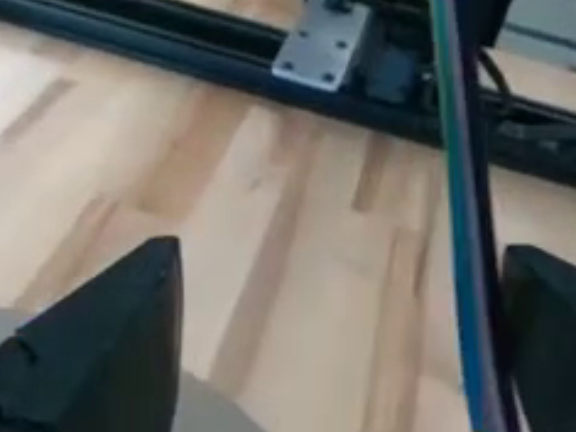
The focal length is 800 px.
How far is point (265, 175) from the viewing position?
1.584 feet

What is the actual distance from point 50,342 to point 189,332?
31.5 centimetres

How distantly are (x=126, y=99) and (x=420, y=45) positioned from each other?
0.650 feet

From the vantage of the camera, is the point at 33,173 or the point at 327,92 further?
the point at 327,92

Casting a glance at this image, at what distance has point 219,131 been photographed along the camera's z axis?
19.91 inches

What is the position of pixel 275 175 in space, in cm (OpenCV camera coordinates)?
(-0.8, -2.5, 48.4)

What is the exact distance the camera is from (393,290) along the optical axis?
432 mm

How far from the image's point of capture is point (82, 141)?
18.65 inches

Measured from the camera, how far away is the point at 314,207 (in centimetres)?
47.0

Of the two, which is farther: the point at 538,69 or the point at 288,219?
the point at 538,69

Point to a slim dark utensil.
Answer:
(449, 153)

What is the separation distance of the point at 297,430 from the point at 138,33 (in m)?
0.314

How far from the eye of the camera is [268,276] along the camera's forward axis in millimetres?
422

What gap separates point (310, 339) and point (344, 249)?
0.230 ft

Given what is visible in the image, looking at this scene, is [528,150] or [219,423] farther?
[528,150]

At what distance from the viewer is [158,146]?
48.3 centimetres

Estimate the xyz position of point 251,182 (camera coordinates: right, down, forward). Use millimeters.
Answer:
(-22, -20, 474)

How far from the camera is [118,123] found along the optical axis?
0.492m
